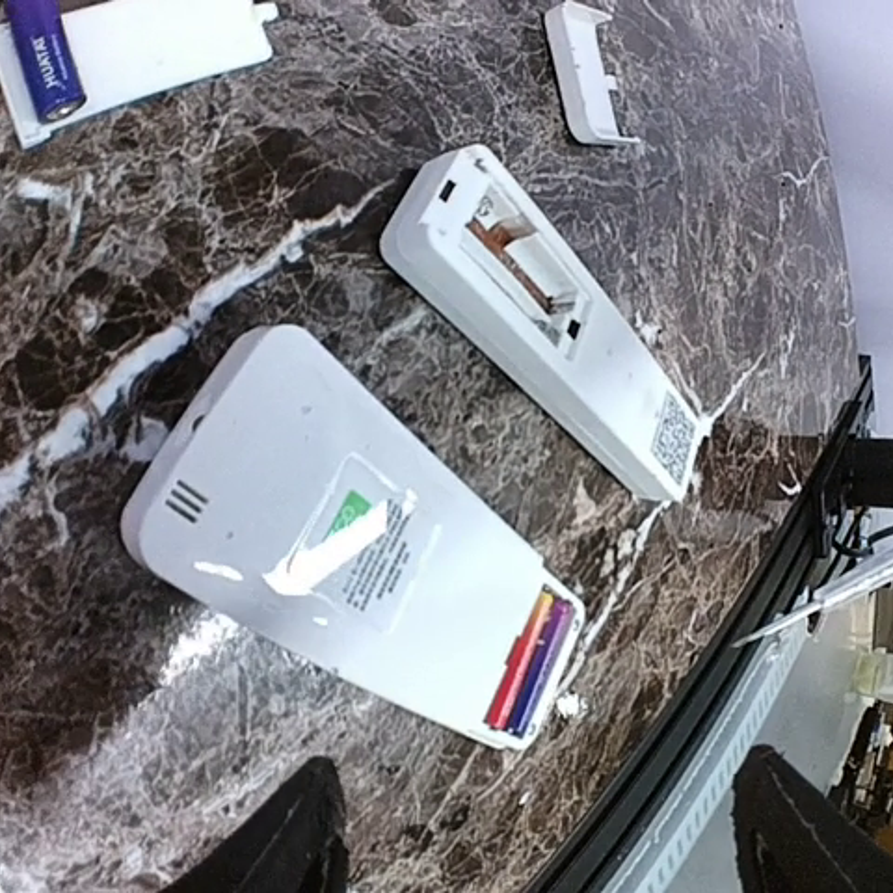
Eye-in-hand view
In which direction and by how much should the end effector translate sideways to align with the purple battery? Just about 8.9 cm left.
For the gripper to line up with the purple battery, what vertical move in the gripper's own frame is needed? Approximately 12.6 cm up.
